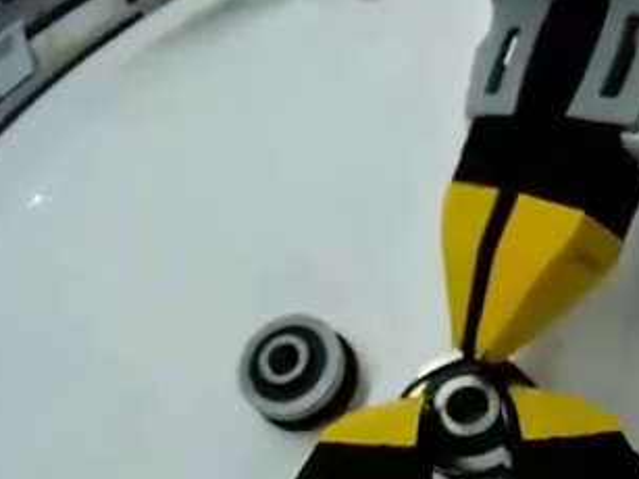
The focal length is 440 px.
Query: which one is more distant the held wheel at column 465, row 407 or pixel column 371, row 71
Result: Pixel column 371, row 71 is further.
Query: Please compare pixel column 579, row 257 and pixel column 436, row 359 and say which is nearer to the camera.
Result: Pixel column 579, row 257 is nearer.
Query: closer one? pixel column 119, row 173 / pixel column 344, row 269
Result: Pixel column 344, row 269 is in front.
